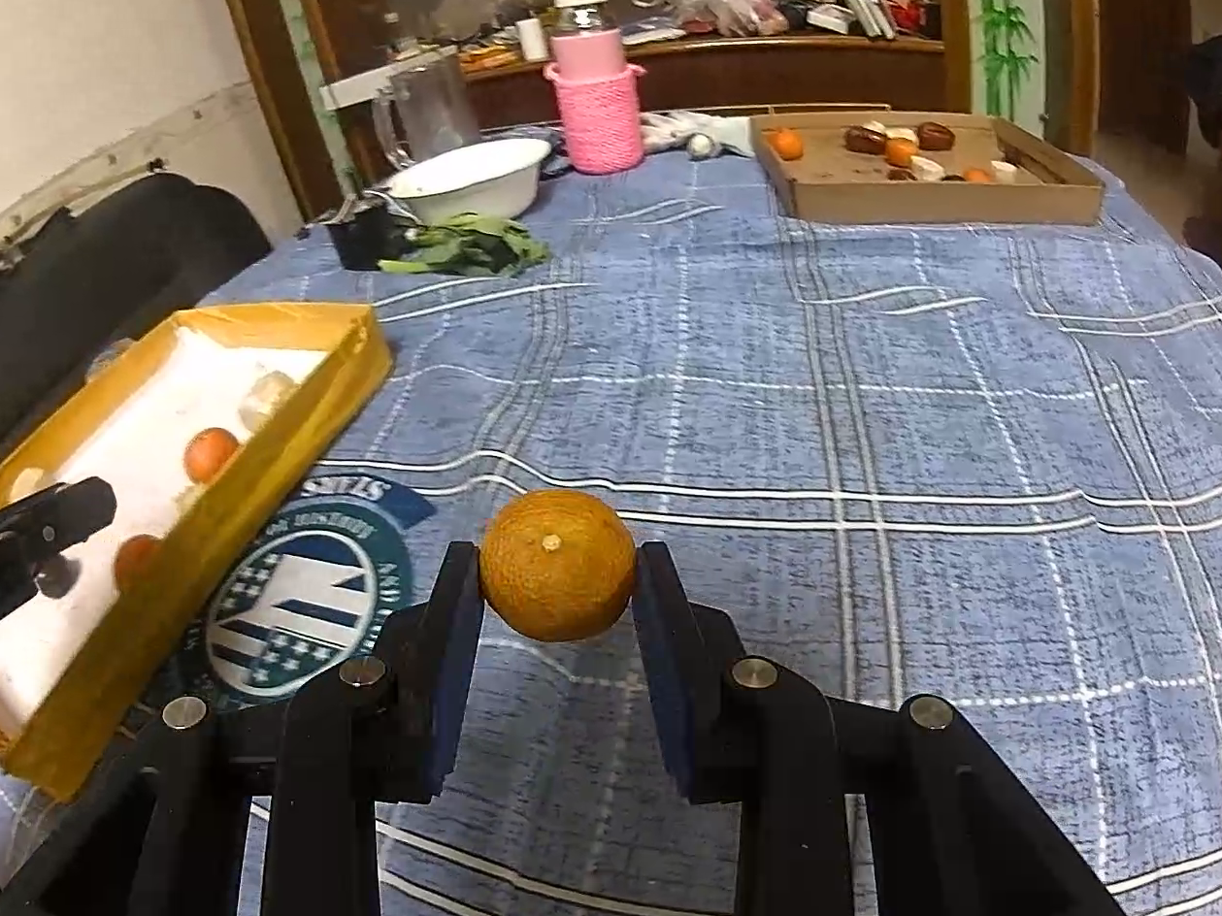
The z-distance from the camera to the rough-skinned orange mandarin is 4.1 inches.
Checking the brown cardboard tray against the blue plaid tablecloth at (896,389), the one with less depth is the blue plaid tablecloth.
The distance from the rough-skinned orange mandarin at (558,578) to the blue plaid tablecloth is 8.7 inches.
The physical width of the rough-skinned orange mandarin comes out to 1.1 inches.
